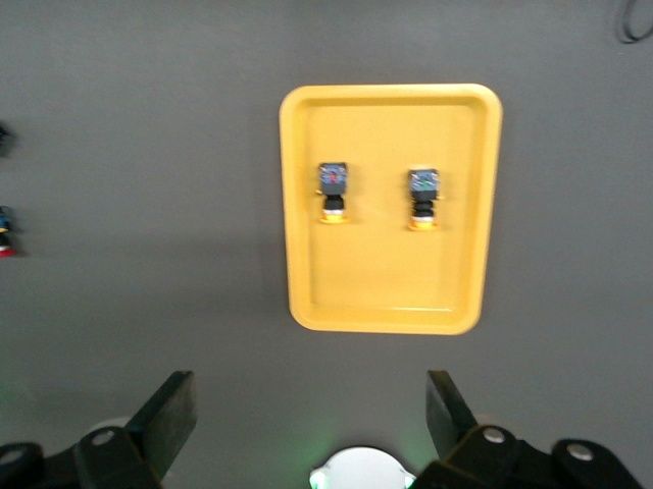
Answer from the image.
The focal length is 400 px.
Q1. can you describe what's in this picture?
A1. a yellow tray holding two small parts with black middles and yellow ends sits on a grey surface, with black gripper fingers and a white rounded object at the bottom edge and a few dark things at the sides.

Q2. Tell me how far into the scene the yellow tray at (387, 122) sits, measured from the camera. Use centimeters. Return JSON.
A2. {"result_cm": 50.1}

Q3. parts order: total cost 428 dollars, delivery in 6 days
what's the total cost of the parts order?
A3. the parts order costs 428 dollars in total.

Q4. Roughly how far is pixel (257, 264) from pixel (67, 196) in the actual scene? Use centimeters. Return JSON.
A4. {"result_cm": 29.9}

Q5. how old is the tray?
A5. i can't tell how old the tray is from a photo.

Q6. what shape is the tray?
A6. a rectangle with rounded corners

Q7. Report the point-to-point distance between pixel (600, 56) and the yellow tray at (387, 122). Use centimeters. Return JSON.
A7. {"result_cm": 25.5}

